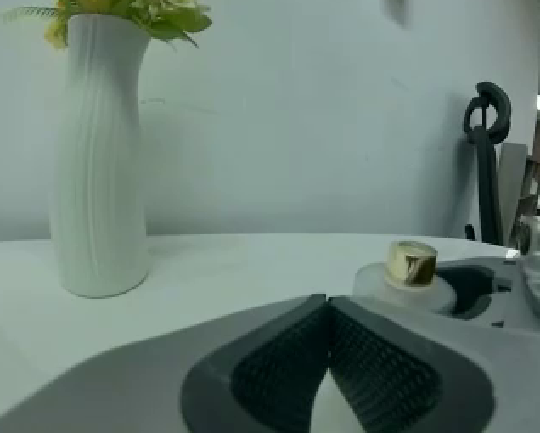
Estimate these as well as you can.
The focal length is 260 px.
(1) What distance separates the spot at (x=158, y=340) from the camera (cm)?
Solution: 8.2 cm.
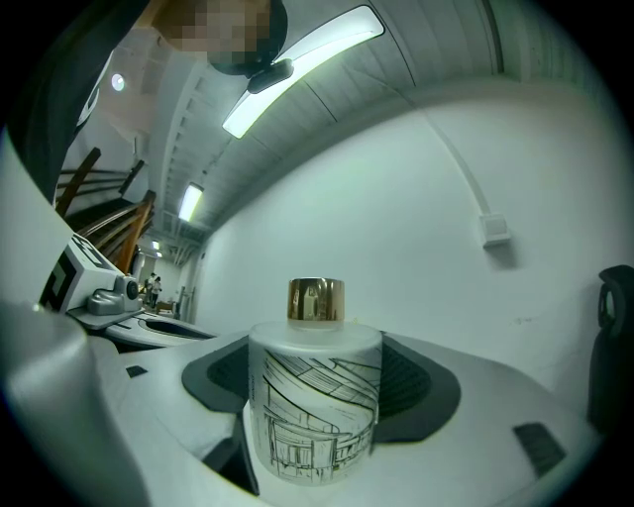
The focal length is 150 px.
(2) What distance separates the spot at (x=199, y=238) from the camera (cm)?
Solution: 331.2 cm.
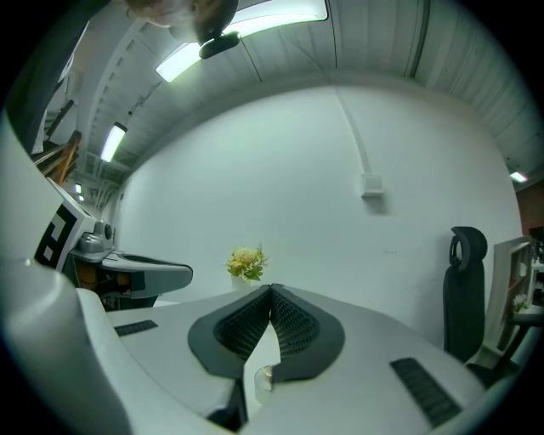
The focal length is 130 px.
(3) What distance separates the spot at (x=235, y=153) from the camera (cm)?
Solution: 72.9 cm.
